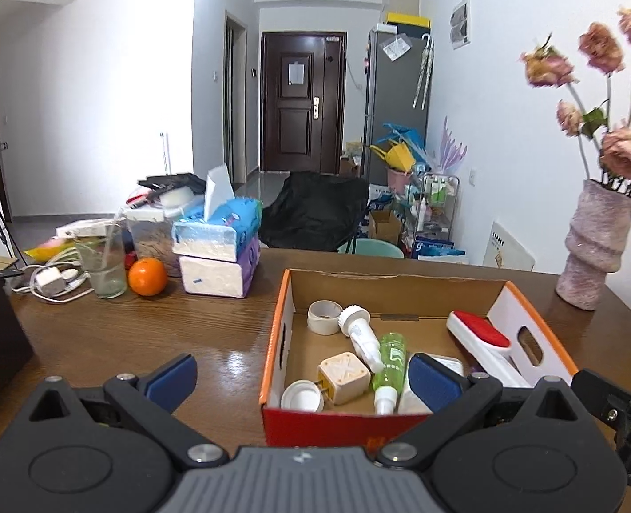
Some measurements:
Q: What's the depth of the spot at pixel <26, 212> in this frame?
[A] 4.4 m
[B] 2.9 m
A: B
Q: From where the camera stands, is the spot at pixel <391, 85> or the spot at pixel <323, 93> closer?
[A] the spot at pixel <323, 93>
[B] the spot at pixel <391, 85>
A: B
Q: How far back is the spot at pixel <371, 83> relative to the spot at pixel <383, 223>, as seen by the camera?
[A] 1.9 m
[B] 4.0 m
[C] 0.9 m
[D] 0.4 m
A: D
Q: Checking: how far is the spot at pixel <147, 233> from my camera right now?
[A] 0.3 m
[B] 0.5 m
A: B
Q: Let me know the depth of the spot at pixel <335, 50>.
[A] 4.0 m
[B] 8.7 m
A: A
Q: Length of the straight line joining the spot at pixel <335, 50> and the spot at pixel <147, 233>?
[A] 1.8 m
[B] 4.5 m
[C] 7.1 m
[D] 2.9 m
A: B
